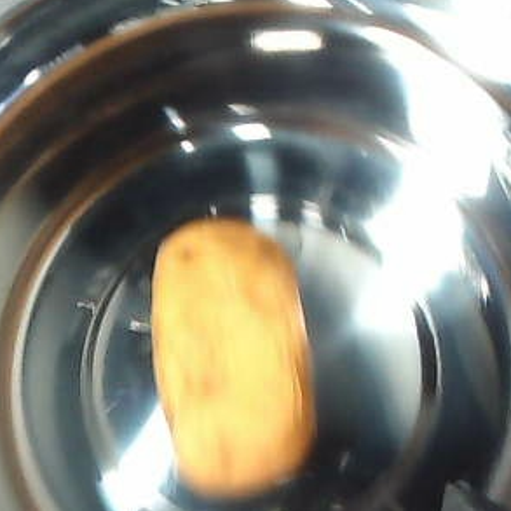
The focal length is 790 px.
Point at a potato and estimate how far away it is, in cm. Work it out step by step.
Location: (231, 351)
Opposite edges: (210, 220), (251, 494)
Apparent span = sqrt((251 - 210)^2 + (494 - 220)^2) = 277 px
True span ≈ 9.2 cm
Distance from the camera = focal length * true span / apparent span = 790 * 9.2 / 277 = 26.2 cm
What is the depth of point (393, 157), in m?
0.265
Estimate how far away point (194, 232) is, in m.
0.266
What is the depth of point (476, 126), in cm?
22.6
